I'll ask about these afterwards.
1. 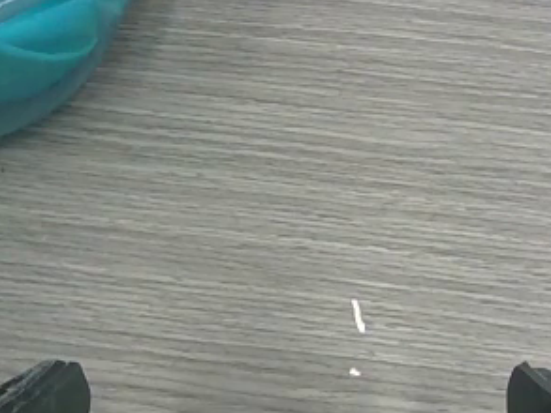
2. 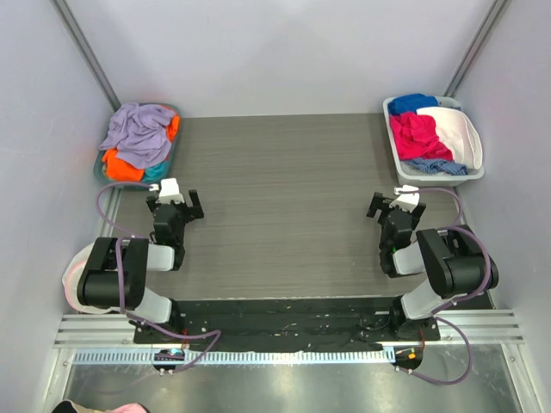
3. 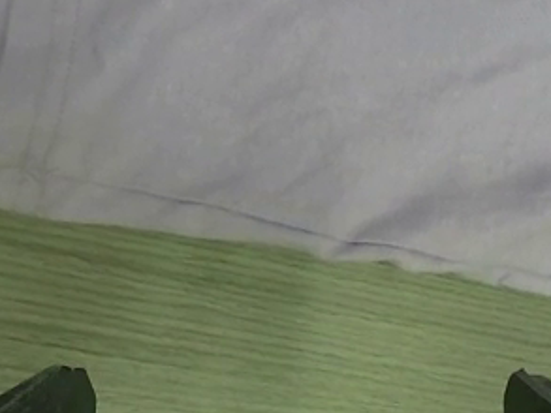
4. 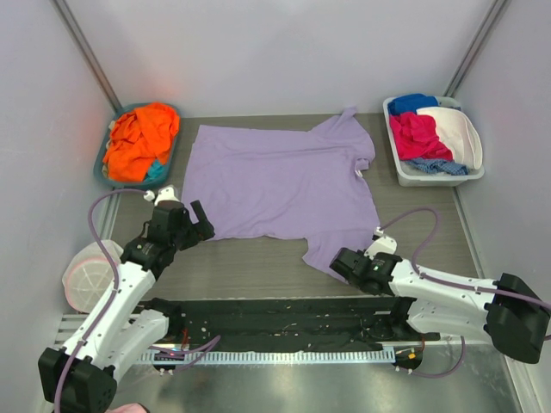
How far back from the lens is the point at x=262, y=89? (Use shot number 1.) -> It's about 26.3 cm away.
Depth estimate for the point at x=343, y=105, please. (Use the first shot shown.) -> 25.9 cm, roughly.
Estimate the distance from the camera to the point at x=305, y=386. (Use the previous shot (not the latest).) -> Approximately 26.3 cm.
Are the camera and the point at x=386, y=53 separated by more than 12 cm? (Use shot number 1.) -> Yes
